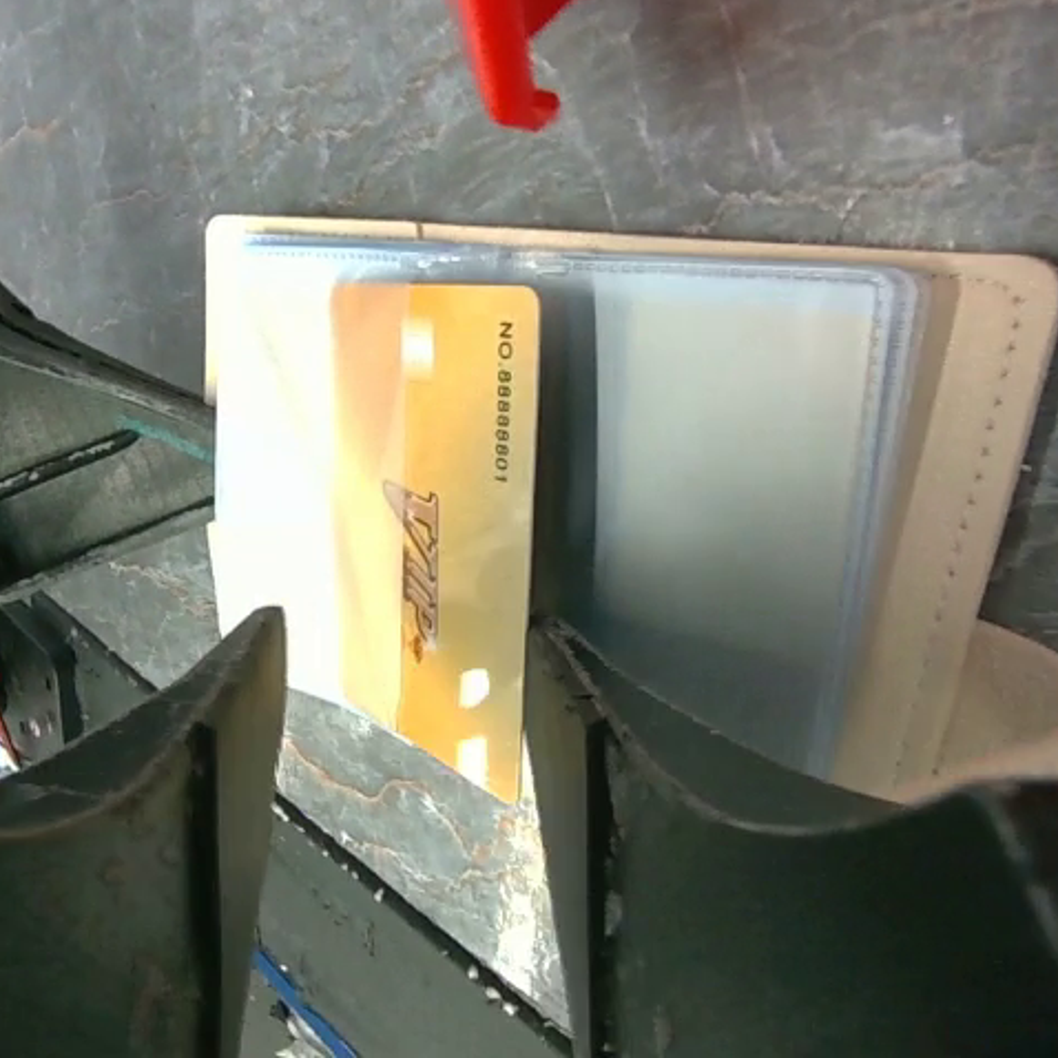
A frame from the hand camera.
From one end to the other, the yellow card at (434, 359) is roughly 0.08 meters.
